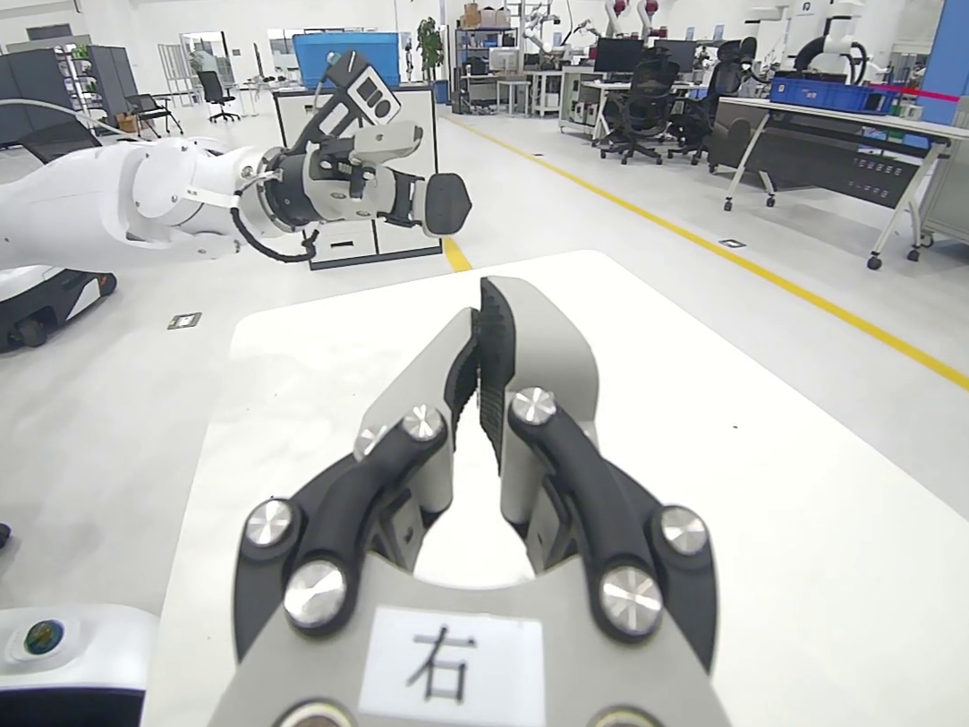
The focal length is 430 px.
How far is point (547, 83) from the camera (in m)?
6.065
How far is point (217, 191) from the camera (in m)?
0.370
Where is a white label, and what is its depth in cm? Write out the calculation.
Location: (430, 666)
Edges: (367, 660), (544, 675)
Size in the image = sqrt((544 - 367)^2 + (675 - 660)^2) = 178 px
Actual size: about 2.4 cm
Distance from the camera = focal length * actual size / size in the image = 430 * 2.4 / 178 = 5.8 cm
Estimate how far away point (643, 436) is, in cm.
39.8
